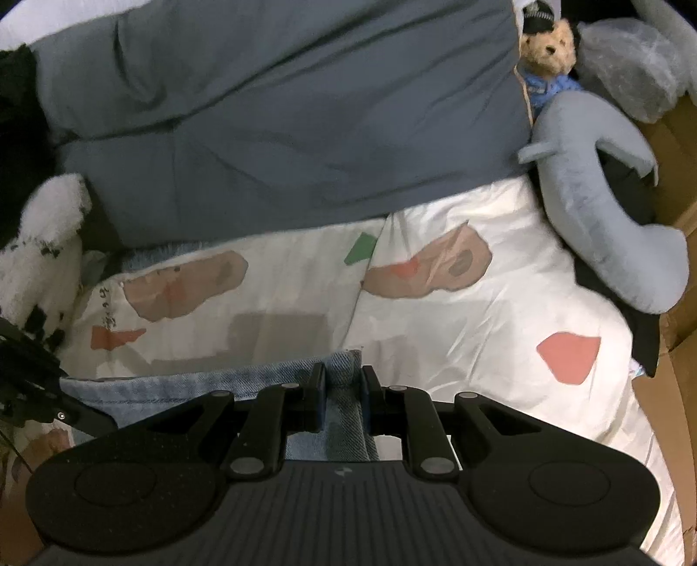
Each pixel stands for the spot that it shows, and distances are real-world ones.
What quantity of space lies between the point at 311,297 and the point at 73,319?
37.1 centimetres

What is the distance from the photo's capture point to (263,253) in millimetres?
420

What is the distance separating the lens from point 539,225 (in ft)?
1.15

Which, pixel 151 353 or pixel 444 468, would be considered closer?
pixel 444 468

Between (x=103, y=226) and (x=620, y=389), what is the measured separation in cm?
70.3

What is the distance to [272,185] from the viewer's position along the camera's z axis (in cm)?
38.0

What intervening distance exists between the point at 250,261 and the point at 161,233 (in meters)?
0.15

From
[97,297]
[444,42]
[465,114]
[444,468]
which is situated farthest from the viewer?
[97,297]

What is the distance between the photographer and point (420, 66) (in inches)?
10.92

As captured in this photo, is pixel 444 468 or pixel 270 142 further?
pixel 270 142

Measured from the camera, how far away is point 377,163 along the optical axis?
35.7 centimetres

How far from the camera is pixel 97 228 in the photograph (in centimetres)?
38.5

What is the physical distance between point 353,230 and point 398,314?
14.2 centimetres

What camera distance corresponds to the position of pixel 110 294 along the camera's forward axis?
382 mm

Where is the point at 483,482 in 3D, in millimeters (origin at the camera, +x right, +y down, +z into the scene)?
(25, 35, 50)

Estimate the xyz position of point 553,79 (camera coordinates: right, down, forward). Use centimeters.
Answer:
(30.0, -32.0, 32.5)

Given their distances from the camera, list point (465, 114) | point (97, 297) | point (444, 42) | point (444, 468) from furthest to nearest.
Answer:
point (97, 297)
point (465, 114)
point (444, 42)
point (444, 468)

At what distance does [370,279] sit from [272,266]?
0.13 meters

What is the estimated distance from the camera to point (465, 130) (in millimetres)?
317

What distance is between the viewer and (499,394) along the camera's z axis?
0.900 ft

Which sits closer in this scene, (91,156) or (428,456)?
(428,456)

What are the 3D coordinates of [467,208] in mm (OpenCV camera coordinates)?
(142, -107, 365)

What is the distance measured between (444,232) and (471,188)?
6.9cm
